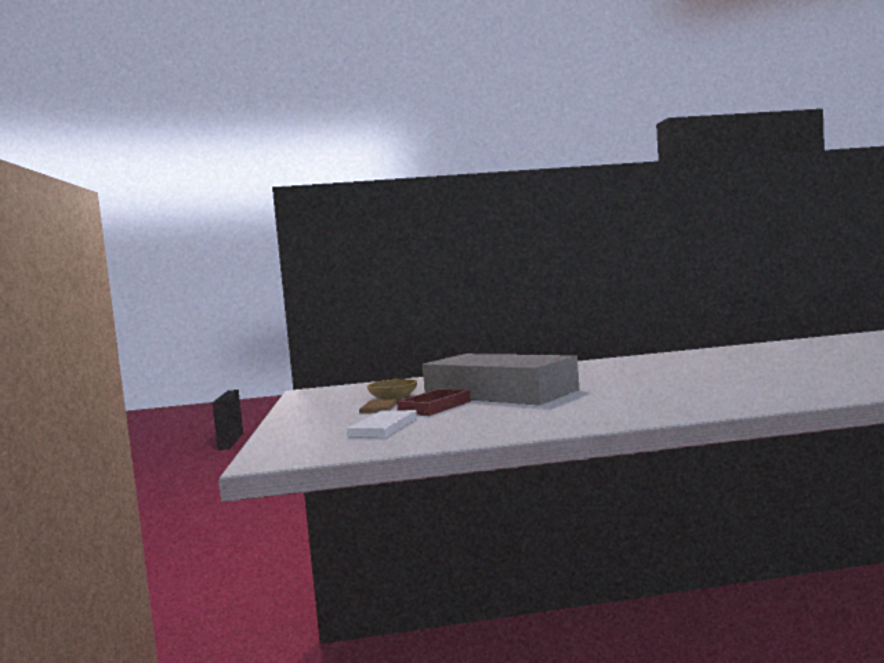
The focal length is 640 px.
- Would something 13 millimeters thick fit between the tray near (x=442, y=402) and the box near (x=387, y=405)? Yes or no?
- Yes
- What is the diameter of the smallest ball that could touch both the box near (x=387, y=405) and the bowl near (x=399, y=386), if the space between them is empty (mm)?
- 17 millimeters
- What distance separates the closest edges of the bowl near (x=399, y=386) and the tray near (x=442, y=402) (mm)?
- 52 millimeters
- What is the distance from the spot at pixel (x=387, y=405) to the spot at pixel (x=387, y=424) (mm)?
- 160 millimeters
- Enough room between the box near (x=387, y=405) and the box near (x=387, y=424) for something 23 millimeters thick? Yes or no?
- Yes
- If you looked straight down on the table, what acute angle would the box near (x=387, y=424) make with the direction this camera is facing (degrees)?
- 21°
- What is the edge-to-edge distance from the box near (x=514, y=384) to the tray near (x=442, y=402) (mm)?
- 10 millimeters
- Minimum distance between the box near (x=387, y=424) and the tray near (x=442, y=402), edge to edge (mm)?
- 21 millimeters
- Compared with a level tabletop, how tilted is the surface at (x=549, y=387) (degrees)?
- 90°
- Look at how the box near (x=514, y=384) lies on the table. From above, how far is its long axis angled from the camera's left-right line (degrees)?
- 40°
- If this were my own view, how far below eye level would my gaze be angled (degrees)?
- 5°
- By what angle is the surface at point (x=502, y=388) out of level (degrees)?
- 90°
